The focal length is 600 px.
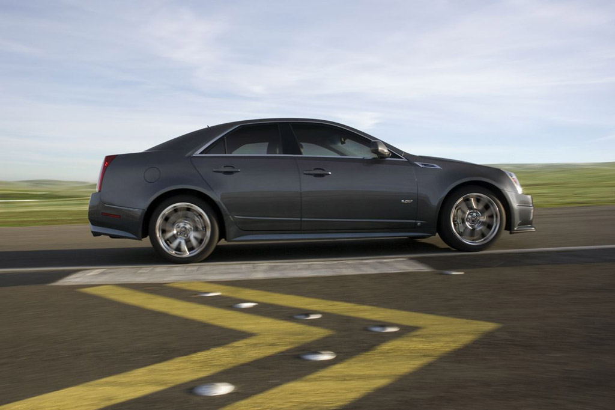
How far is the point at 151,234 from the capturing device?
635 cm

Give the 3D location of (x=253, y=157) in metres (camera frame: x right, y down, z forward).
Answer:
(-0.60, -0.53, 6.60)

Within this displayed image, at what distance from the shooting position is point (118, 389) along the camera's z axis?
2.58m

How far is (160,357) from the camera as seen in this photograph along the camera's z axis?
3037 mm

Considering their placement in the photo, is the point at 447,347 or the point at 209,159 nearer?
the point at 447,347

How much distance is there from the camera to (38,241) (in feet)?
30.3

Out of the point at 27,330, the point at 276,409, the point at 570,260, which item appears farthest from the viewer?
the point at 570,260

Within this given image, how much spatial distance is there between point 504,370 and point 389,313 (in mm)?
1222

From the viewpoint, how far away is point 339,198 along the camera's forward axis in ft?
21.6

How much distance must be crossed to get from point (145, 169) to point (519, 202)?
14.0ft

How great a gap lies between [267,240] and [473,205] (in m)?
2.40

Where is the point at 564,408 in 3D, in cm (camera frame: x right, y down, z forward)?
(99, 78, 229)

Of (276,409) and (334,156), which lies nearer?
(276,409)

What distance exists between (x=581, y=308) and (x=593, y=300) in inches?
11.9

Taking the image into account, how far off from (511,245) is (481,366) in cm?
488

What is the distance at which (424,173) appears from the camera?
6781mm

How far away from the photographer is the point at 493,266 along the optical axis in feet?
18.6

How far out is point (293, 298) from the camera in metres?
4.46

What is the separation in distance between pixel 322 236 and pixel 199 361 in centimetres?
373

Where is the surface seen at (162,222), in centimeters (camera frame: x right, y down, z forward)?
(-155, 19, 638)

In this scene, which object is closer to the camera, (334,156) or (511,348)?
(511,348)

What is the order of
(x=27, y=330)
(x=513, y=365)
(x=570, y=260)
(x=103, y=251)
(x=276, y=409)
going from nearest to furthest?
(x=276, y=409), (x=513, y=365), (x=27, y=330), (x=570, y=260), (x=103, y=251)

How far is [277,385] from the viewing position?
2.58m
